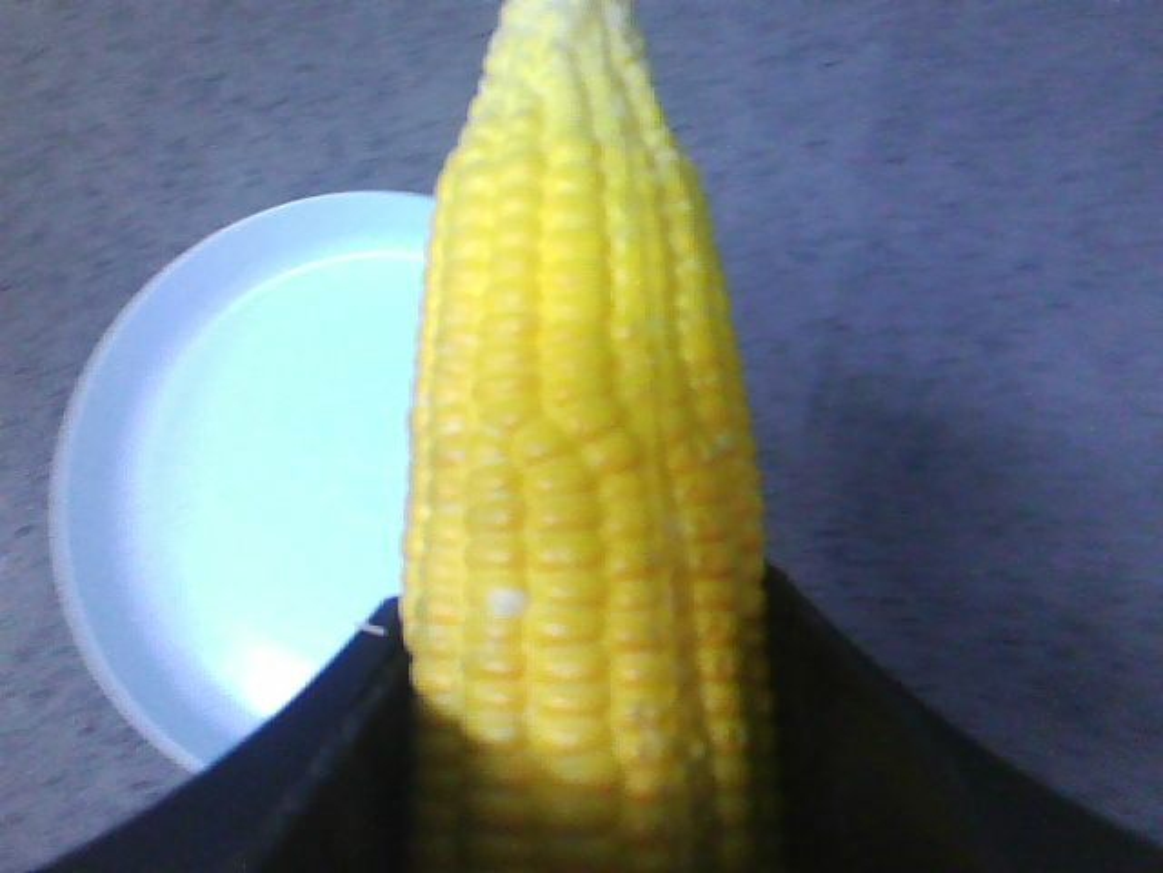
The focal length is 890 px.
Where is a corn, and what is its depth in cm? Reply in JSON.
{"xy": [584, 608], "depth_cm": 8.9}
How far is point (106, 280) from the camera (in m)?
0.314
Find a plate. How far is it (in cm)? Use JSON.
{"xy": [231, 462], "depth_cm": 28.4}
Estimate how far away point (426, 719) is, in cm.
8.6
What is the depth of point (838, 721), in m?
0.090
